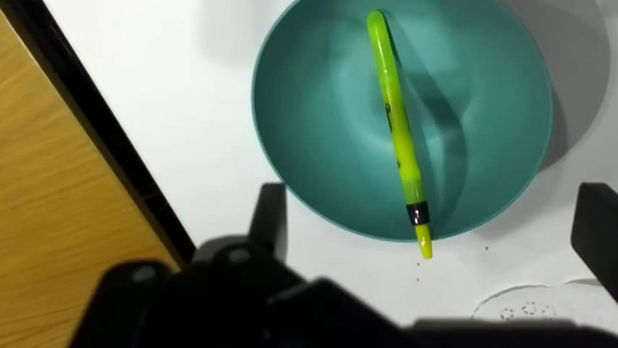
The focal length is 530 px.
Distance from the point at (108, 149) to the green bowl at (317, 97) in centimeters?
Around 19.6cm.
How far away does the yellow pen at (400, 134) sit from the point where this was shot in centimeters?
Somewhere near 34.9cm.
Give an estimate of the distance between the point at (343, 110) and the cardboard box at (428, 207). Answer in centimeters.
I can't see the cardboard box here.
